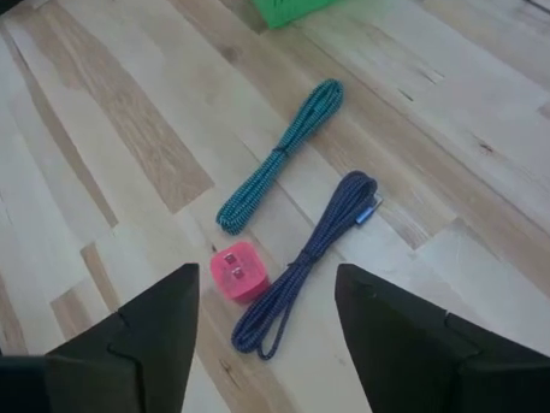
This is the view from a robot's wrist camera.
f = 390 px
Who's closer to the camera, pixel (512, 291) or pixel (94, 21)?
pixel (512, 291)
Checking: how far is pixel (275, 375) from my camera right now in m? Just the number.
0.278
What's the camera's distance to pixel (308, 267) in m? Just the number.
0.298
